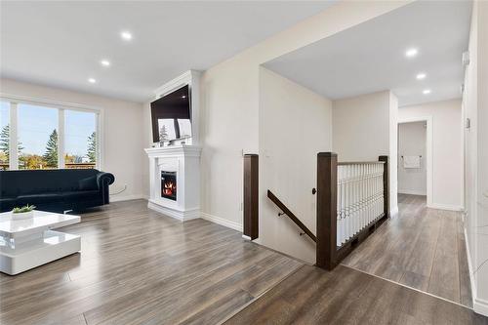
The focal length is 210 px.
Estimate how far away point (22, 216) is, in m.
2.342
